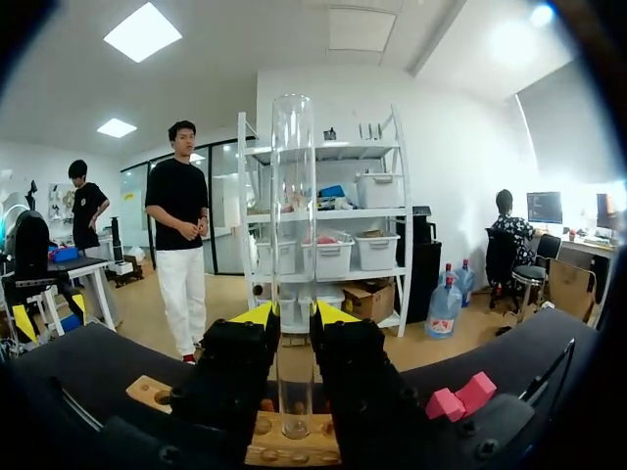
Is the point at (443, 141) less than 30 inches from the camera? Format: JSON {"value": false}
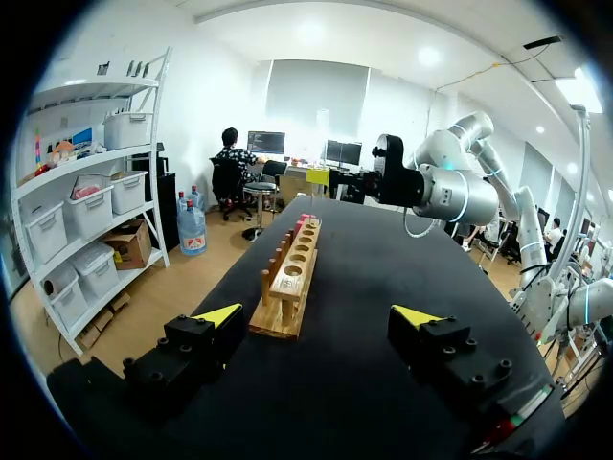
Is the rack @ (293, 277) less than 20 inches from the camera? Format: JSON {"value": true}
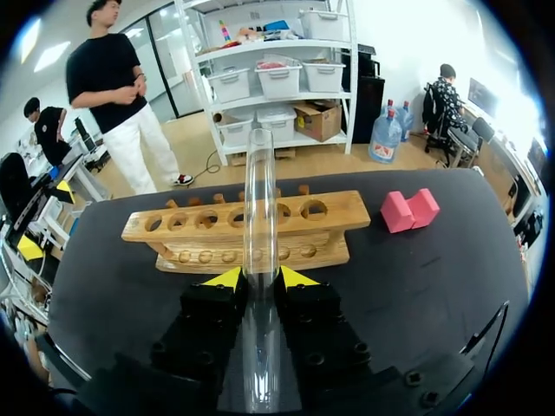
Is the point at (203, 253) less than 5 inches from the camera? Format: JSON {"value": false}
